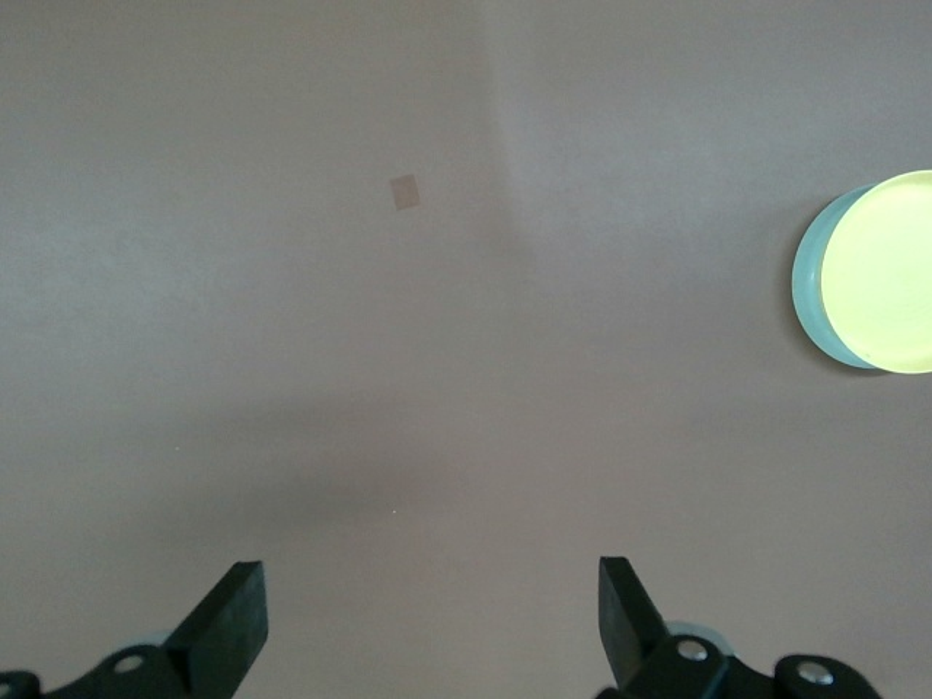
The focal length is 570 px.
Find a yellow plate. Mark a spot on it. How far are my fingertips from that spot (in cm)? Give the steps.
Where the fingertips would meet: at (435, 569), depth ≈ 16.4 cm
Yellow plate: at (886, 274), depth ≈ 53.7 cm
Ahead = object depth - fingertip depth = 53.7 - 16.4 = 37.3 cm
Right of the fingertips ≈ 41.0 cm
Down from the fingertips ≈ -14.0 cm
Total distance = sqrt(ahead^2 + right^2 + down^2) = sqrt(37.3^2 + 41.0^2 + (-14.0)^2) = 57.2 cm
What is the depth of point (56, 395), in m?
0.56
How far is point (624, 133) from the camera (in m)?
0.53
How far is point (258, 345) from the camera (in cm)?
55.5
